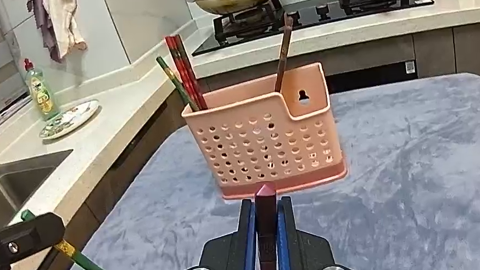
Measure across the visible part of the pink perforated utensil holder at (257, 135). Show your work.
Physical span ≈ 18.0 cm
Opposite edges: (203, 155), (333, 119)
Span in the image = √((333 − 203)² + (155 − 119)²) = 135 px
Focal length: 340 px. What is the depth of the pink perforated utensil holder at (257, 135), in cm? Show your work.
Distance = focal length × physical span ÷ span in the image = 340 × 18.0 ÷ 135 = 45.3 cm
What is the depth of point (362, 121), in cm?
55.4
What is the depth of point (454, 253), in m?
0.29
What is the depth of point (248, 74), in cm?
94.8
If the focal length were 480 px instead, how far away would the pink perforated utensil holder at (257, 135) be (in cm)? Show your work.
Distance = focal length × physical span ÷ span in the image = 480 × 18.0 ÷ 135 = 64.0 cm
